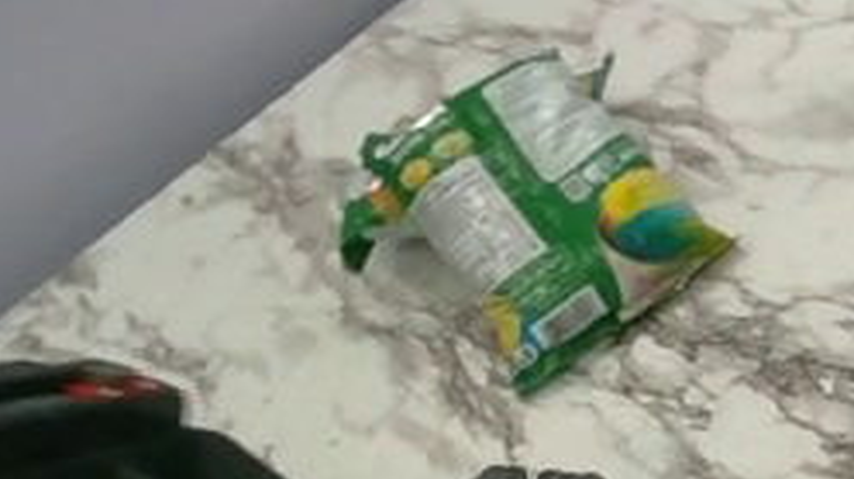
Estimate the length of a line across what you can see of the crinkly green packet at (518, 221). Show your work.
Real size ≈ 13.9 cm
Edges: (440, 105), (600, 342)
Apparent size = √((600 − 440)² + (342 − 105)²) = 286 px
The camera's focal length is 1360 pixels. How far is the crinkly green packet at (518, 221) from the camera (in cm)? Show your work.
Distance from the camera = focal length × real size / apparent size = 1360 × 13.9 / 286 = 66.1 cm
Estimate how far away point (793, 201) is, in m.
0.691
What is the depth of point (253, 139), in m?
0.866
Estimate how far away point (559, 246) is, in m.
0.648
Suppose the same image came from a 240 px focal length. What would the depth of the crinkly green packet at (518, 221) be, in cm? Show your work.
Distance from the camera = focal length × real size / apparent size = 240 × 13.9 / 286 = 11.7 cm
